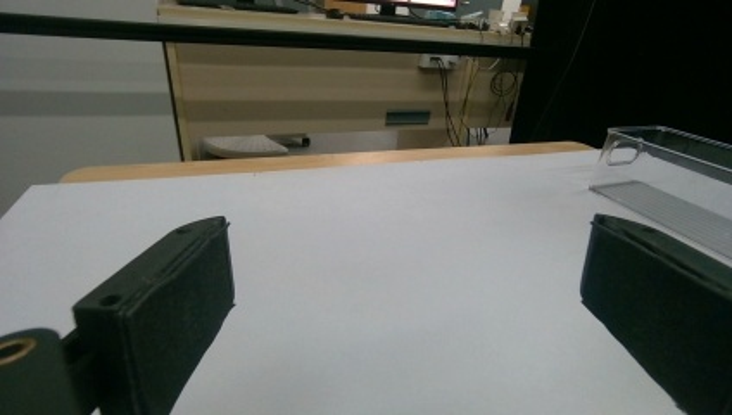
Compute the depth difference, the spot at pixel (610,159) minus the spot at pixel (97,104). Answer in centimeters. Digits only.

-76.8

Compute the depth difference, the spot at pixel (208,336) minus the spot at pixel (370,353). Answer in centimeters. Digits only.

-12.8

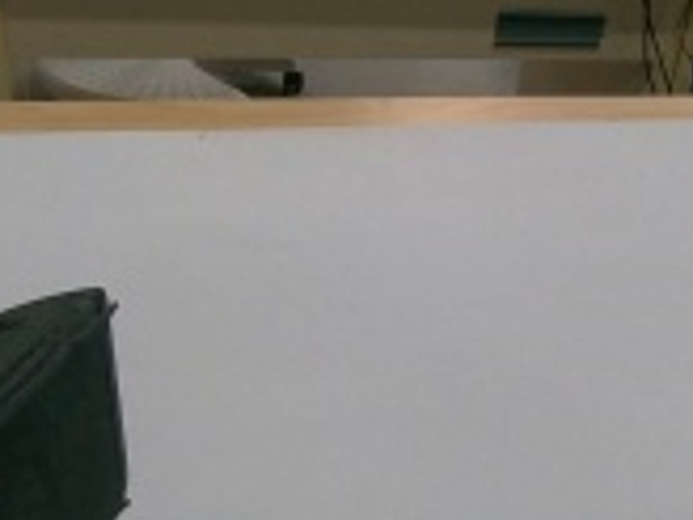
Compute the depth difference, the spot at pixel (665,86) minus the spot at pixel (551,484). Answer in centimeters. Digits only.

147.3

